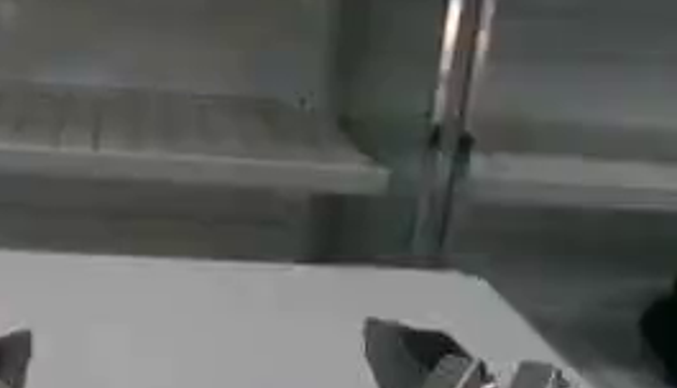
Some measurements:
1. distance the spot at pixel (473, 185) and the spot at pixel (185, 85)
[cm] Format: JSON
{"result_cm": 57.3}
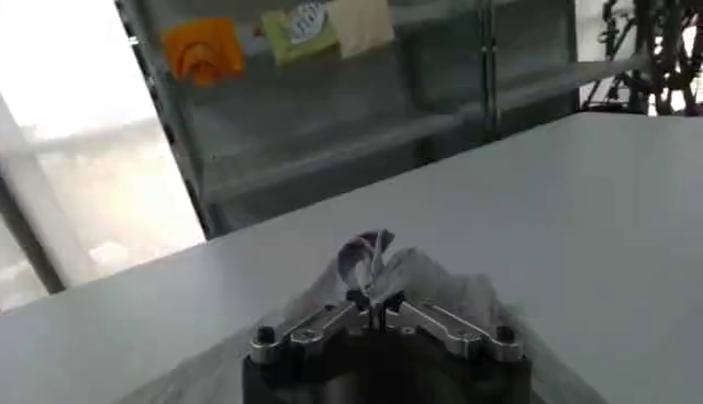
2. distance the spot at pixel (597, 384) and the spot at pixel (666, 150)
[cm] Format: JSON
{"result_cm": 44.7}
